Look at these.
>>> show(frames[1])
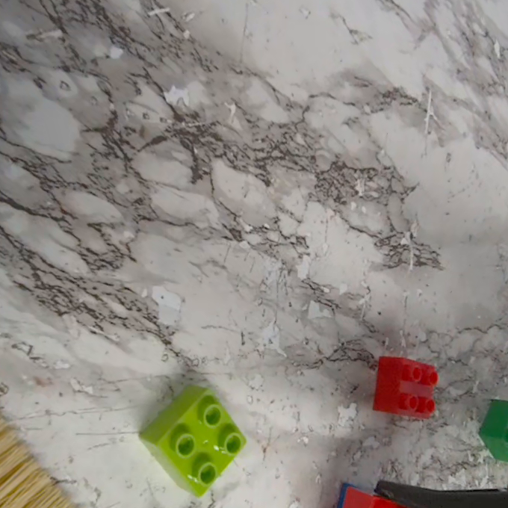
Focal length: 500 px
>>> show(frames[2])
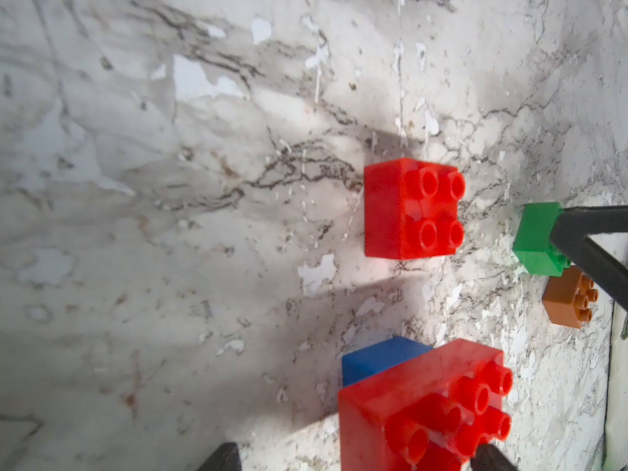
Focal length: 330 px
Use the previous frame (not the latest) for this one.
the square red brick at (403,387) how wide 3.7cm.
